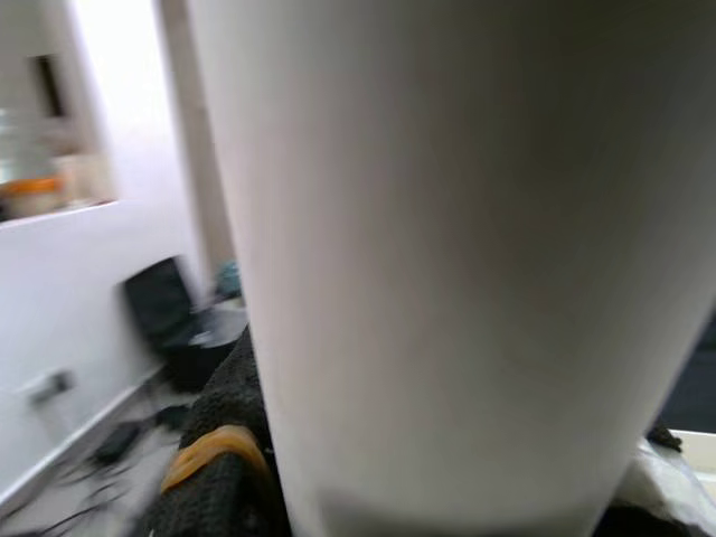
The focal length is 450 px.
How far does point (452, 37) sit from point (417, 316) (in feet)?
0.10

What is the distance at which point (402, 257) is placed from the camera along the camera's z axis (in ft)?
0.18

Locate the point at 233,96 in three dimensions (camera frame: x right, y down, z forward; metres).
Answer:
(-0.015, -0.020, 0.055)

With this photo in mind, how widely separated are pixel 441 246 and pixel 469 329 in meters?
0.01

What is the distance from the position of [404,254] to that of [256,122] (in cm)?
2.4

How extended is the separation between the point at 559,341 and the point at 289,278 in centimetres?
3.4

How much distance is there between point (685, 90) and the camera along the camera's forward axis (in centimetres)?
4.7

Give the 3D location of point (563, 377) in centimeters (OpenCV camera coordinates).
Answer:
(2.6, 1.4, 5.5)

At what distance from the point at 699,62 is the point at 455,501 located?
0.193 feet

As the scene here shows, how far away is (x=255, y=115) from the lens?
54 millimetres

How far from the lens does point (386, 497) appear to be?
6.0 centimetres

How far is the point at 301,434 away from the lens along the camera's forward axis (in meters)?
0.06

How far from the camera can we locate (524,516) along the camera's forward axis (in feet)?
0.20

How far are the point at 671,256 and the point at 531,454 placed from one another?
0.100ft

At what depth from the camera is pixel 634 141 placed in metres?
0.05

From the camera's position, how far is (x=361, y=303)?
5.5 centimetres

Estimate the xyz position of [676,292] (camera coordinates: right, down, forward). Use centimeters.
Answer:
(3.9, 0.4, 5.4)

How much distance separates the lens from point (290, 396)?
0.06 metres
